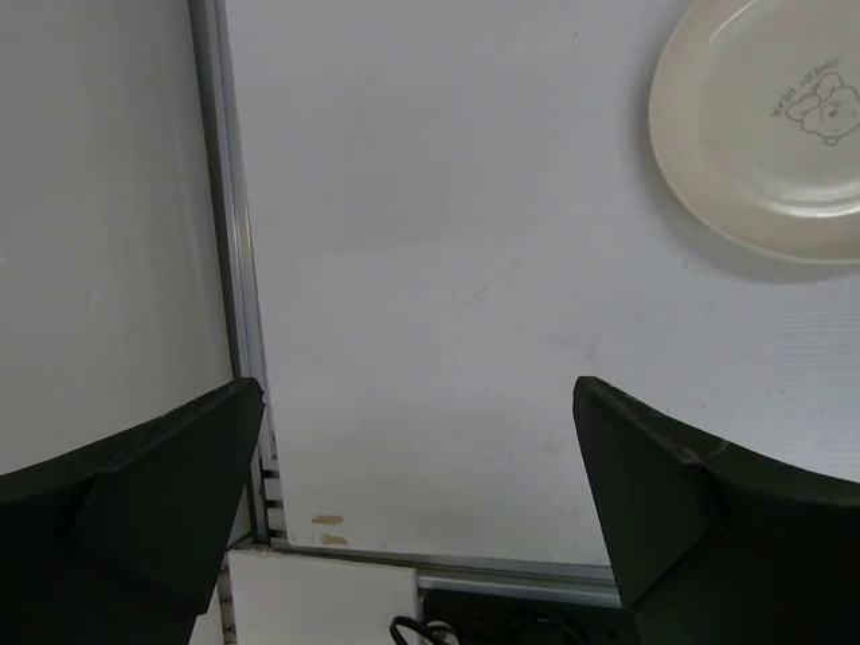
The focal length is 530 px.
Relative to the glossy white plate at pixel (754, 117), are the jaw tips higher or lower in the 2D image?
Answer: lower
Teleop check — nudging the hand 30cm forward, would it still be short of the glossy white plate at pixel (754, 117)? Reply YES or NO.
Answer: NO
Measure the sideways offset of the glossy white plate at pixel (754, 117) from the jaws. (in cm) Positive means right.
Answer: +20.2
